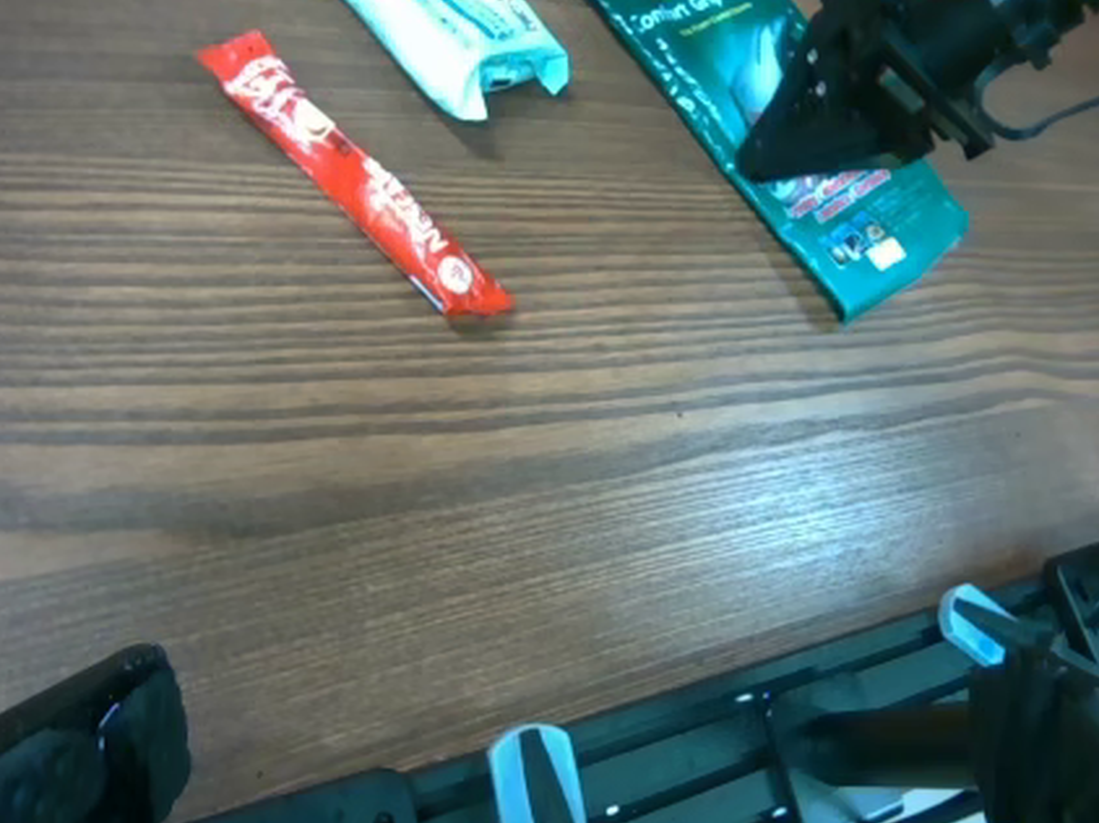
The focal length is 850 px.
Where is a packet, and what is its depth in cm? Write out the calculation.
Location: (365, 191)
Edges: (224, 43), (480, 313)
Apparent size = sqrt((480 - 224)**2 + (313 - 43)**2) = 372 px
True size ~ 14.9 cm
Distance from the camera = focal length * true size / apparent size = 850 * 14.9 / 372 = 34.0 cm
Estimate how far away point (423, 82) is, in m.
0.36
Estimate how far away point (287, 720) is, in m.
0.26
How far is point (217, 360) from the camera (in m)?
0.30
